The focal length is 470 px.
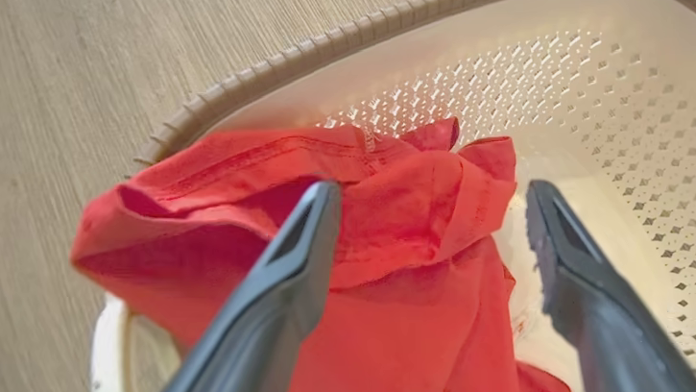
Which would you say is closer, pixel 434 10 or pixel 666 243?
pixel 434 10

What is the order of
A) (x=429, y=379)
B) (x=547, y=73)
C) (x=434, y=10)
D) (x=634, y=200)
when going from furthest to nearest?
1. (x=634, y=200)
2. (x=547, y=73)
3. (x=429, y=379)
4. (x=434, y=10)

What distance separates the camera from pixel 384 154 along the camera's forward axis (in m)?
0.243

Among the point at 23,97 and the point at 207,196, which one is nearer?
the point at 207,196

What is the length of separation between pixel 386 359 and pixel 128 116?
0.259m

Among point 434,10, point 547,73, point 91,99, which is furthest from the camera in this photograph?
point 91,99

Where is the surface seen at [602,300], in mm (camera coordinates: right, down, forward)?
(42, 18, 73)

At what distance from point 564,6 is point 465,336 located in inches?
6.88

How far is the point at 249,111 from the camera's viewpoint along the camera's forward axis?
0.195 meters

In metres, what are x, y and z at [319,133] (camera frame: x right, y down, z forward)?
(-0.013, -0.028, 0.213)

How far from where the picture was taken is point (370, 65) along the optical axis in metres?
0.209

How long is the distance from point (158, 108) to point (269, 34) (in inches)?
3.81

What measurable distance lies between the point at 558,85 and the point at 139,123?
0.955ft

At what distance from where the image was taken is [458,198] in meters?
0.228

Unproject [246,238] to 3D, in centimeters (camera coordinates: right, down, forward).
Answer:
(-3.4, 1.4, 17.4)

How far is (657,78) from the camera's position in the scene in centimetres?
23.4

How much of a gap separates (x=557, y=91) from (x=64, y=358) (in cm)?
34.1

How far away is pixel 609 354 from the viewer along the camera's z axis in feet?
0.223

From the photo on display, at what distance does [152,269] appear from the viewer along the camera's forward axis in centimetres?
17.0

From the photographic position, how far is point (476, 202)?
0.763 ft

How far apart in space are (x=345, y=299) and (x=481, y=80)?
0.452 feet

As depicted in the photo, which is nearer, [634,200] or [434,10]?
[434,10]

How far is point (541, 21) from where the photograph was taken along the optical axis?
0.732 feet
